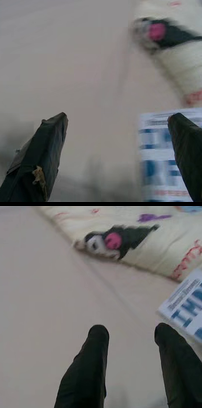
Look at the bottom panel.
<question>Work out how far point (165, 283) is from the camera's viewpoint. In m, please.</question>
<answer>Approximately 0.508 m.</answer>
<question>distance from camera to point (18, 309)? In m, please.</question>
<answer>Point (18, 309) sits about 0.480 m away.</answer>
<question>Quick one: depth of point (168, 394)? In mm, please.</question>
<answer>About 77 mm.</answer>
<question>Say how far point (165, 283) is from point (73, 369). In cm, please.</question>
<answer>Around 47.8 cm.</answer>
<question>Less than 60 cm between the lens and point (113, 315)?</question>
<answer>yes</answer>
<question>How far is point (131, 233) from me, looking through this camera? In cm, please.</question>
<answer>The camera is 48.4 cm from point (131, 233).</answer>
